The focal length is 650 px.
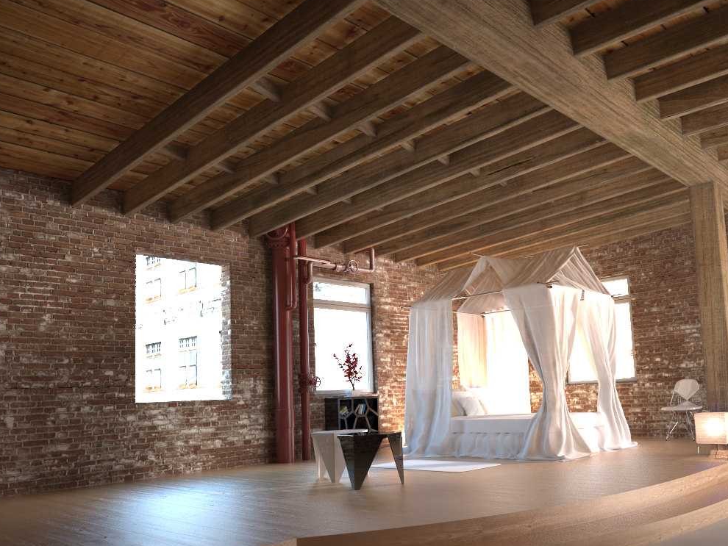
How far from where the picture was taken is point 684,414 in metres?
9.63

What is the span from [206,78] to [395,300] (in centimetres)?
607

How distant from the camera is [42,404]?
22.6 ft

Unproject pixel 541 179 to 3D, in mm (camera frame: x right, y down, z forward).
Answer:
(2148, -1129, 7877)

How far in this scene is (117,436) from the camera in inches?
290

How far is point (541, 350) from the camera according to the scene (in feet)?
25.1

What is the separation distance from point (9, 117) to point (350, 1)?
3.53 metres

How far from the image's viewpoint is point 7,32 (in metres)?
4.89

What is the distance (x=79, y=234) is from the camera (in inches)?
296

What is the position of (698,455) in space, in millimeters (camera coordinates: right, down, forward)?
(3804, 2072, 7040)

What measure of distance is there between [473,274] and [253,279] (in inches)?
119

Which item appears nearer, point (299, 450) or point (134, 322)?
point (134, 322)

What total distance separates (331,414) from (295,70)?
17.6 feet

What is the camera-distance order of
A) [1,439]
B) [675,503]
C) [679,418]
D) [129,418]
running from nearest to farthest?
1. [675,503]
2. [1,439]
3. [129,418]
4. [679,418]

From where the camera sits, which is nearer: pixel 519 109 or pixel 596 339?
pixel 519 109

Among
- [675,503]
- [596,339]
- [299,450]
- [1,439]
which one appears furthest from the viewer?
[299,450]

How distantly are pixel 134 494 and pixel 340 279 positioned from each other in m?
4.92

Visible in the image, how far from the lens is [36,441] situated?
6796 mm

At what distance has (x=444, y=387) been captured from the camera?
8.60 metres

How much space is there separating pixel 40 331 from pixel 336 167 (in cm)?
358

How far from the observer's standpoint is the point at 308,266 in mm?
9272

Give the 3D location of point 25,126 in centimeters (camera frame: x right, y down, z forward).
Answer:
(-310, -133, 625)
